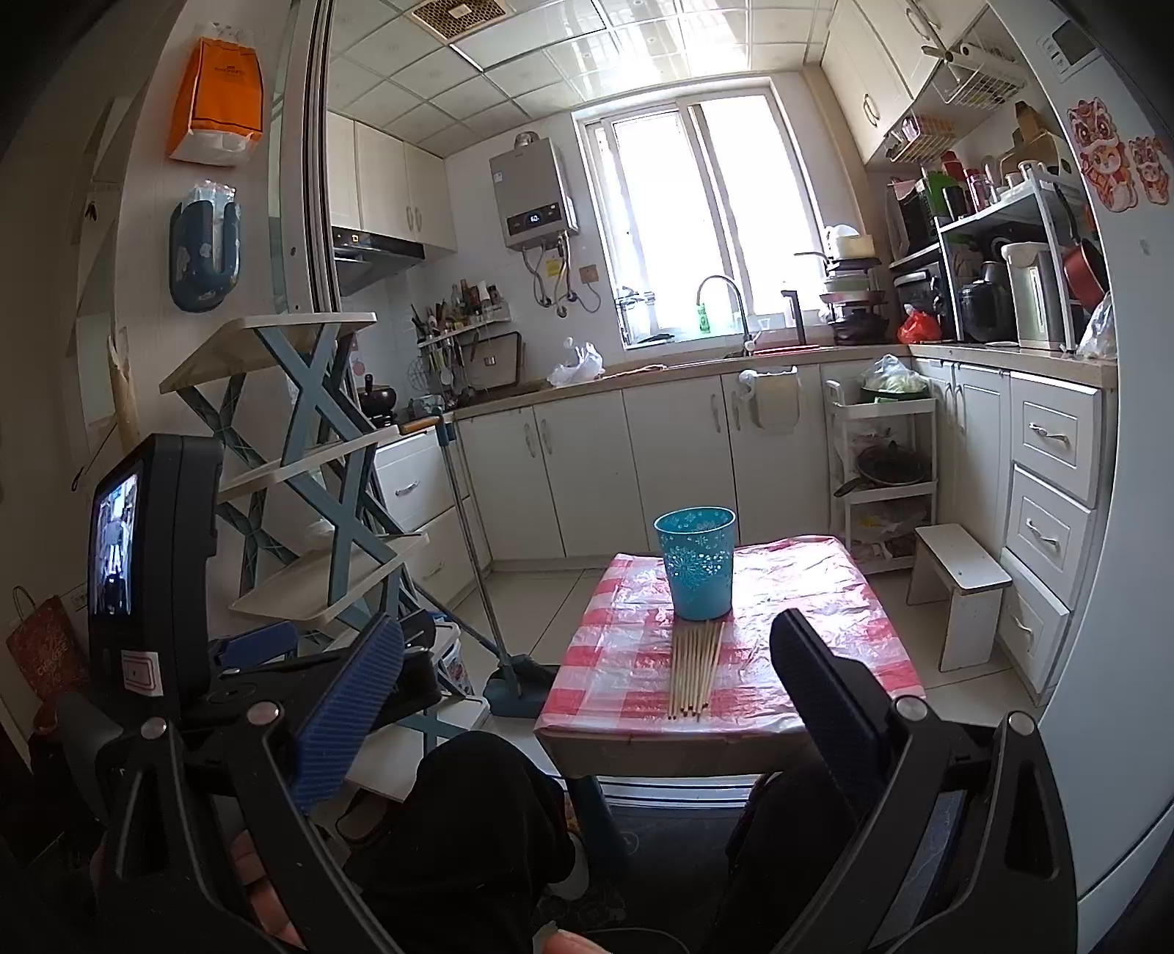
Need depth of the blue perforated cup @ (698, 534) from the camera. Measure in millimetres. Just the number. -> 658
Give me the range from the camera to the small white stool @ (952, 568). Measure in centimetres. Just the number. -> 86.0
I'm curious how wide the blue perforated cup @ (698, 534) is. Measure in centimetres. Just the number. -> 10.7
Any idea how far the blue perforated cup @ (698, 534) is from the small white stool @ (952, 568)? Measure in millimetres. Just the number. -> 798
